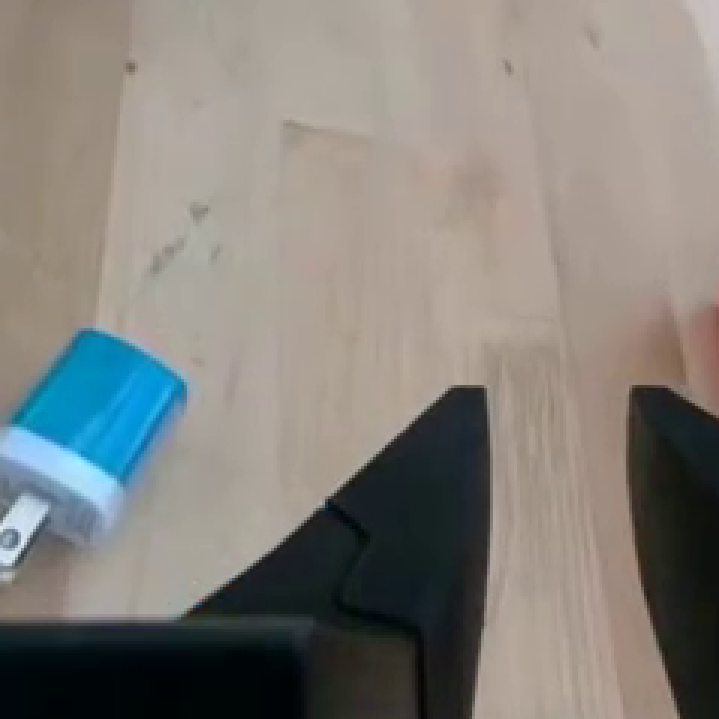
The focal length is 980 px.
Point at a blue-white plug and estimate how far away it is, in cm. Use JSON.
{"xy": [67, 452], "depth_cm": 19.3}
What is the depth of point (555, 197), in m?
0.339
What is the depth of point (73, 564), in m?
0.212
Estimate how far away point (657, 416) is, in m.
0.095
